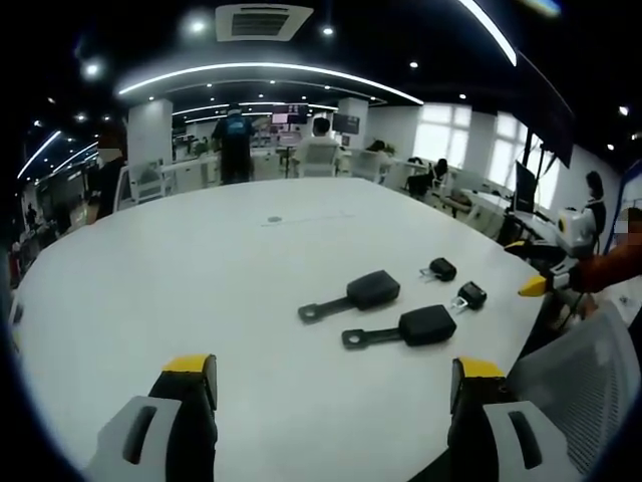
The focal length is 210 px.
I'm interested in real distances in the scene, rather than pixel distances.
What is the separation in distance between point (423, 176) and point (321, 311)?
428.4cm

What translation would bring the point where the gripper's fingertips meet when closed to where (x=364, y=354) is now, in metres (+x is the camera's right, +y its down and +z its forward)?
(0.037, 0.058, 0.125)

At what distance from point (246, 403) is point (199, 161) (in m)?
3.375

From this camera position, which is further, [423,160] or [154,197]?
[423,160]

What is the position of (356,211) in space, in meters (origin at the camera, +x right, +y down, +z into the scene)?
(0.087, -0.167, 0.724)

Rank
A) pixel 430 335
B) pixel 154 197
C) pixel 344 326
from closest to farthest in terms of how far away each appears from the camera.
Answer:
1. pixel 430 335
2. pixel 344 326
3. pixel 154 197

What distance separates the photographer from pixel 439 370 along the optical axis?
0.713 ft

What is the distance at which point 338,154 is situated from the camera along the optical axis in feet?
8.787

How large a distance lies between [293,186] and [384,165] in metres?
2.778

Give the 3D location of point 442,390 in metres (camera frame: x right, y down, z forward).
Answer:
(0.131, 0.154, 0.192)

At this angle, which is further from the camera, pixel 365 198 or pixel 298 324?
pixel 365 198

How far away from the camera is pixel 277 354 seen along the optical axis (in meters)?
0.229

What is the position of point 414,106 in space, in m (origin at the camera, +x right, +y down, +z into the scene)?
(2.274, -4.169, 4.403)

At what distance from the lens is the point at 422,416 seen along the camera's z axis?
6.53 inches

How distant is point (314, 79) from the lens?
3.988 metres

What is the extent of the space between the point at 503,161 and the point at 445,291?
14.729 ft

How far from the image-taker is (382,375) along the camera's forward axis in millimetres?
215

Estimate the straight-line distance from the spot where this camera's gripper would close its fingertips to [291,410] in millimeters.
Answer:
115

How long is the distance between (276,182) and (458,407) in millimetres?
1188

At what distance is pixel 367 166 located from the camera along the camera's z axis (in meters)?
3.267

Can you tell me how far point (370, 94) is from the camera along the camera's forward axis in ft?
15.426

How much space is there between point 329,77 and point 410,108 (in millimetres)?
2368

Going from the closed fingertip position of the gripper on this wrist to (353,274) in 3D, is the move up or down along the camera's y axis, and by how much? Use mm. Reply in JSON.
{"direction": "up", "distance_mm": 31}

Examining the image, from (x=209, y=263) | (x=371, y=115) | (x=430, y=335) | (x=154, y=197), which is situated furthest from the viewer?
(x=371, y=115)

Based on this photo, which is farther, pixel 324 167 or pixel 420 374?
pixel 324 167

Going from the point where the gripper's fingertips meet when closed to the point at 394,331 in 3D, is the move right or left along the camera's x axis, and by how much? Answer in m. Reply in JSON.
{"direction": "right", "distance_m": 0.082}

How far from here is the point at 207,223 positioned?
54.4 centimetres
